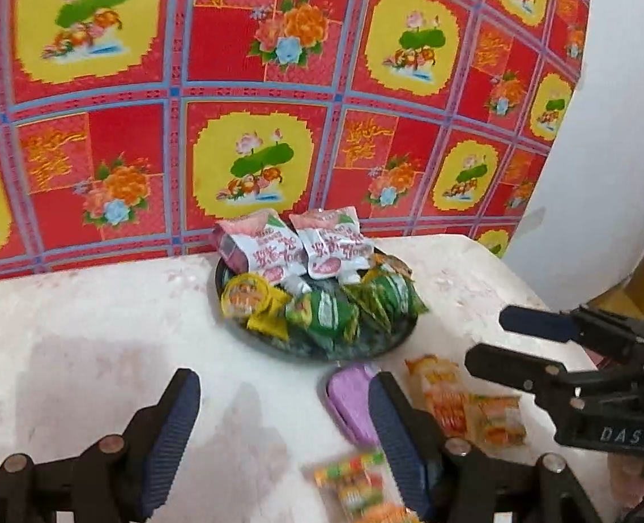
which one closer to camera, the spot at pixel 100,156 or the spot at pixel 563,431?

The spot at pixel 563,431.

What is the depth value of the spot at pixel 566,340?

0.184 m.

Any idea how far the spot at pixel 563,431 is from the spot at pixel 225,185?

0.312 m.

am i right that the spot at pixel 225,185 is further from camera than the spot at pixel 493,204
Reply YES or NO.

NO.

